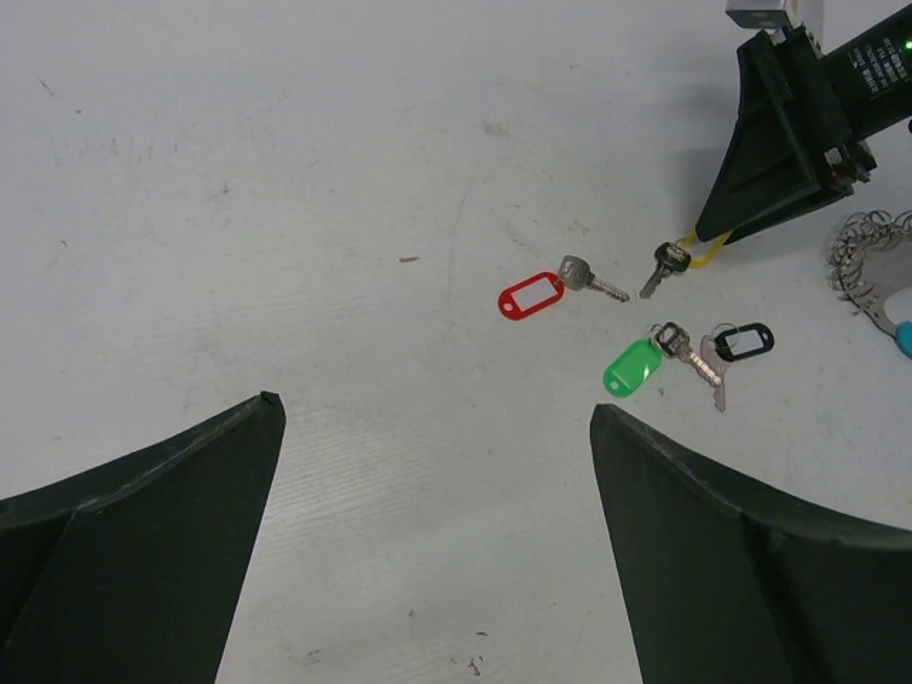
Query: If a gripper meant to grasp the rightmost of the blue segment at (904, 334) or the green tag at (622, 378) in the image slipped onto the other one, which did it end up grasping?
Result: the green tag
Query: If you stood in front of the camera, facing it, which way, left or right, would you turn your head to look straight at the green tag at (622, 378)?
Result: left
